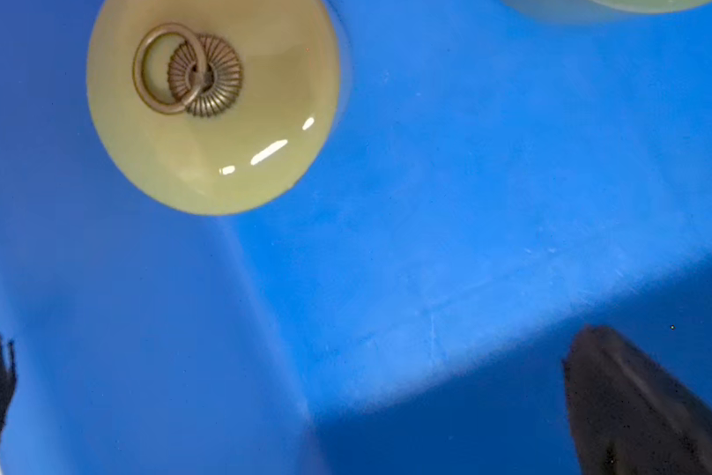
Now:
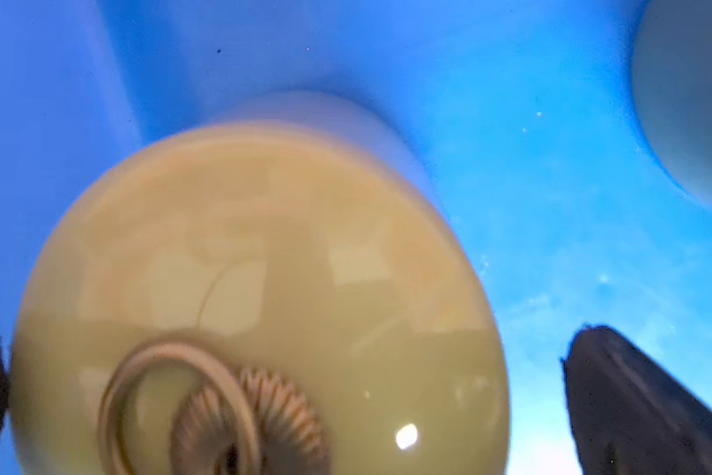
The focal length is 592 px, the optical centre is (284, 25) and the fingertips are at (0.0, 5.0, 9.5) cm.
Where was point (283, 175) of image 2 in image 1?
out of view
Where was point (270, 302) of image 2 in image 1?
[215, 7]
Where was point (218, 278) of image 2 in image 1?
out of view
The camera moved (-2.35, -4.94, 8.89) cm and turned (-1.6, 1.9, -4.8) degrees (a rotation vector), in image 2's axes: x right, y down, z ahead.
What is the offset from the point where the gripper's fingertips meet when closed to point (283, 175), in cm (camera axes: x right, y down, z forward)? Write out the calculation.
In image 1: out of view, so can't triangulate
Depth by eye ≈ 9.0 cm
Right of the camera ≈ 0.0 cm
Down from the camera ≈ 2.1 cm
Offset = (right, down, depth) - fingertips = (0.0, 2.1, 9.0) - (0.0, 5.0, 9.5) = (0.0, -2.9, -0.5) cm
Between the fingers? no
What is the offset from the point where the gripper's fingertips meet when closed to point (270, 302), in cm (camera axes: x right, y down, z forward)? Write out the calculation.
In image 1: (215, 7)
Lens distortion: small
Corrected for the turn = (215, 7) rotated by (1.6, -1.9, 4.8) degrees = (197, -16)
Shift in y = -16 - 302 = -318 px
Pixels from centre = -16 - 25 = -41 px
Depth = (focal length * move down - pixels from centre * move ahead) / shift = (592 * (-4.94) - (-41) * 8.89) / (-318) = (-2924.48 - (-364.49)) / (-318) = -2559.99 / (-318) = 8.1 cm
Right of the camera ≈ -0.2 cm
Down from the camera ≈ 3.5 cm
Offset = (right, down, depth) - fingertips = (-0.2, 3.5, 8.1) - (0.0, 5.0, 9.5) = (-0.2, -1.5, -1.4) cm
Between the fingers? no
